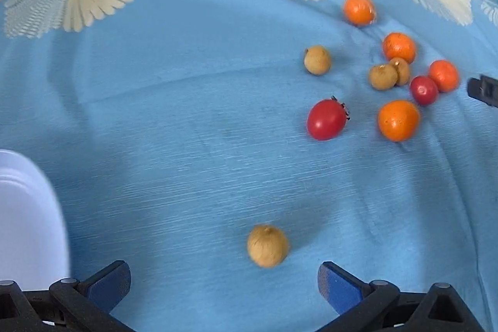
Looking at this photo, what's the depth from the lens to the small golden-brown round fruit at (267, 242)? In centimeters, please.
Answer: It's about 16.5 cm away.
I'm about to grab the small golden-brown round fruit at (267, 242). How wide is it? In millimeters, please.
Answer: Approximately 25 mm.
